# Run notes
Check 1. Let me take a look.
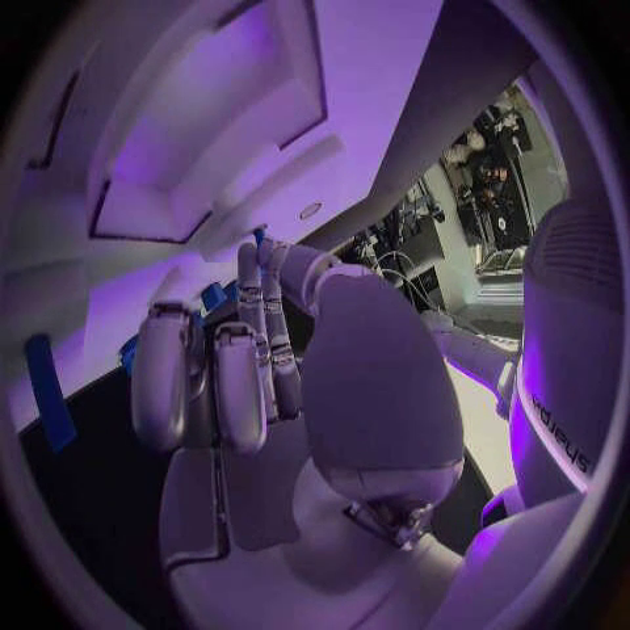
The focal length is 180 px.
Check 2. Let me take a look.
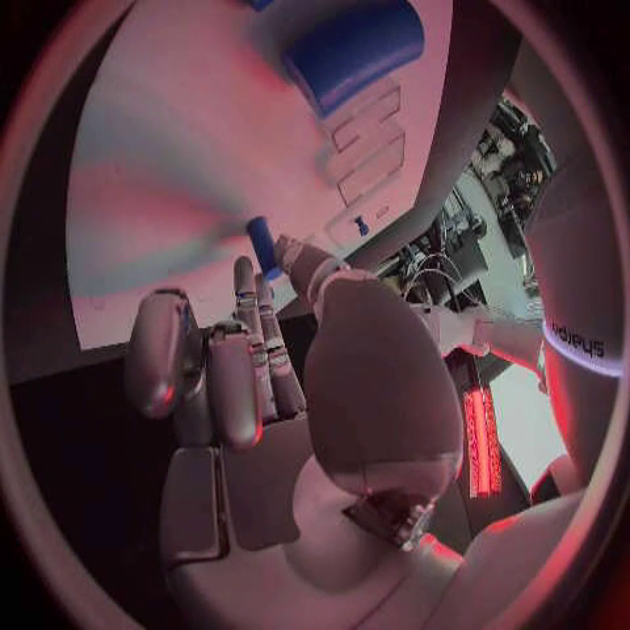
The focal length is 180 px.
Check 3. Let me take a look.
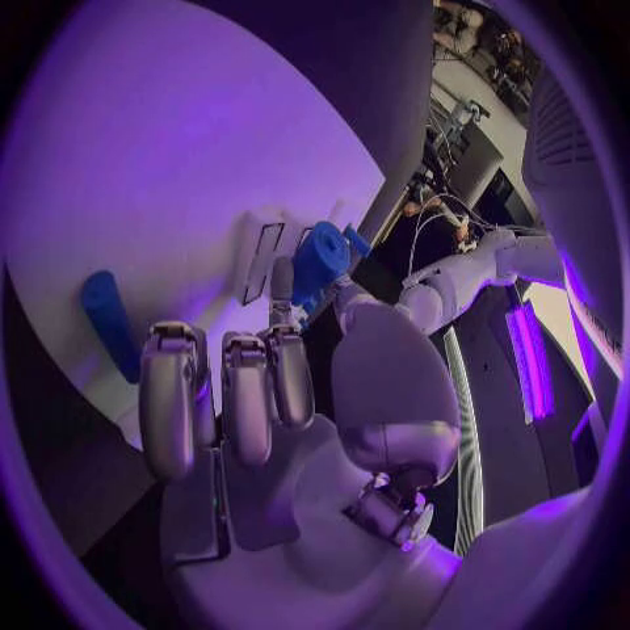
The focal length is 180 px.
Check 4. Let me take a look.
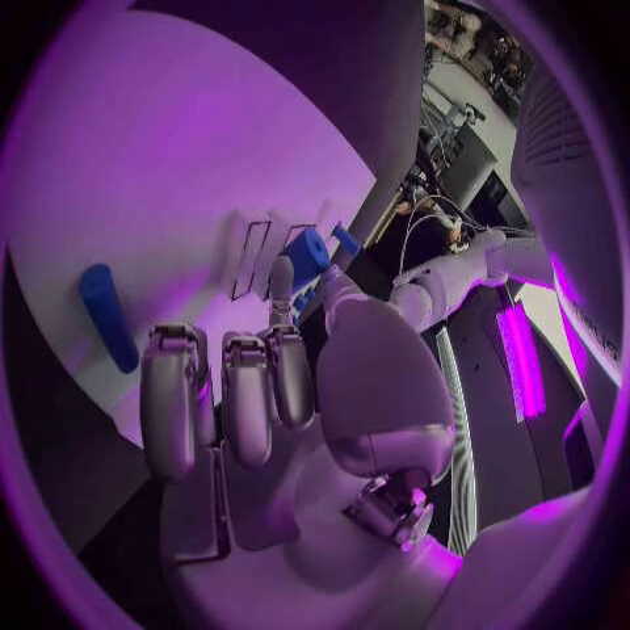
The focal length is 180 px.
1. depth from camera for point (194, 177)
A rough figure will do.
Looks like 6 centimeters.
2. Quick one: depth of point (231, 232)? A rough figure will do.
Close to 10 centimeters.
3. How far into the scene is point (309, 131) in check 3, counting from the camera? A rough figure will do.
Point (309, 131) in check 3 sits about 8 centimeters away.
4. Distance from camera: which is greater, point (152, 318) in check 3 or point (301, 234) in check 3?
Point (301, 234) in check 3 is further away.
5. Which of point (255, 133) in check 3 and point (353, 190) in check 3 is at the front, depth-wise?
Looks like point (255, 133) in check 3.
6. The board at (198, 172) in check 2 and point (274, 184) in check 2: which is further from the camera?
I think point (274, 184) in check 2.
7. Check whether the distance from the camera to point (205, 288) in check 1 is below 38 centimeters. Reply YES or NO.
YES.
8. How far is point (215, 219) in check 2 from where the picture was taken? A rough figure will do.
That's 11 centimeters.
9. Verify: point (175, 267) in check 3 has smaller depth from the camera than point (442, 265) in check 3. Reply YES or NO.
YES.
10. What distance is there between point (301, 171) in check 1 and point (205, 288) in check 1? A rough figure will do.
Roughly 13 centimeters in a straight line.
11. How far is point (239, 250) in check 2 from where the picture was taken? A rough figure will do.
Close to 16 centimeters.
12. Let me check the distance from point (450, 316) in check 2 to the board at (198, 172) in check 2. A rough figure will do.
About 51 centimeters apart.
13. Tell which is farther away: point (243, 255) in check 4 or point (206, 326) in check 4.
It's point (206, 326) in check 4.
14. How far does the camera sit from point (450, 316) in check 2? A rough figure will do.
36 centimeters, roughly.
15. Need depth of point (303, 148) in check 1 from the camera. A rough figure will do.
That's 8 centimeters.
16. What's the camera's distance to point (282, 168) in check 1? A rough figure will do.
About 9 centimeters from the camera.
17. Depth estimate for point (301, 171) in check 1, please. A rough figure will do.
I'd estimate 9 centimeters.
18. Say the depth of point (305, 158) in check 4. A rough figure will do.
About 11 centimeters from the camera.
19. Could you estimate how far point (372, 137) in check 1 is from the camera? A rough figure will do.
Its depth is about 10 centimeters.
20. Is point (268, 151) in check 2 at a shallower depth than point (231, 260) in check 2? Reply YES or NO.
YES.
